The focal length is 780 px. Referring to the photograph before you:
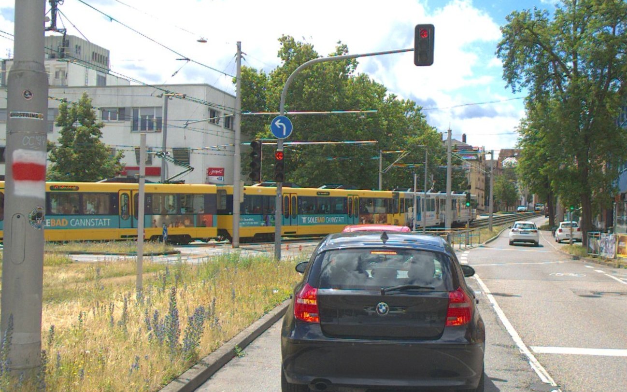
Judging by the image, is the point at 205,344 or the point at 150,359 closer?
the point at 150,359

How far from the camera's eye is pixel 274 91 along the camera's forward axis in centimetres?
7834

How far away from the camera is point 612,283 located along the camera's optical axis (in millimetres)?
20371

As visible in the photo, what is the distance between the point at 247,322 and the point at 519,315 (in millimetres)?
5091

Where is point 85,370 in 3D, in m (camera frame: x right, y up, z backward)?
(-1.94, -1.41, -6.67)

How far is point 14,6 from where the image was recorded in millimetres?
6589

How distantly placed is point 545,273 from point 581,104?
16.3m

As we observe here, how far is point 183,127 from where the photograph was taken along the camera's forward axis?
71.6 m

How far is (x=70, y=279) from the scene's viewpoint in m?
19.1

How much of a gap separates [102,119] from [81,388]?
71096mm

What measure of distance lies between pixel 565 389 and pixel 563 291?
10772 mm

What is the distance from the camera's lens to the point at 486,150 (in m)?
67.0

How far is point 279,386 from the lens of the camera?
7.26 m

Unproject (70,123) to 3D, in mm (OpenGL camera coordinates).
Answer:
(-19841, 5614, -64638)

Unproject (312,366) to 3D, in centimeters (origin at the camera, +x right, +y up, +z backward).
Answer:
(-1, -125, -596)

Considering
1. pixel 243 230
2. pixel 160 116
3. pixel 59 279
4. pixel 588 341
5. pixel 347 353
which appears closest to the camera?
pixel 347 353

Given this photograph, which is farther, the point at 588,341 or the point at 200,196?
the point at 200,196

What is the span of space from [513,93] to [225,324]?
32.3 metres

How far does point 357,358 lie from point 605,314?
8812 millimetres

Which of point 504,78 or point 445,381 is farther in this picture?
point 504,78

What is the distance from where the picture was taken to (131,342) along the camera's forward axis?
8.55 metres

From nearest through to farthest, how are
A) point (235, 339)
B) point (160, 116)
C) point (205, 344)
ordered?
point (205, 344) < point (235, 339) < point (160, 116)

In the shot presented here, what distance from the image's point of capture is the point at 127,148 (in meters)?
73.1
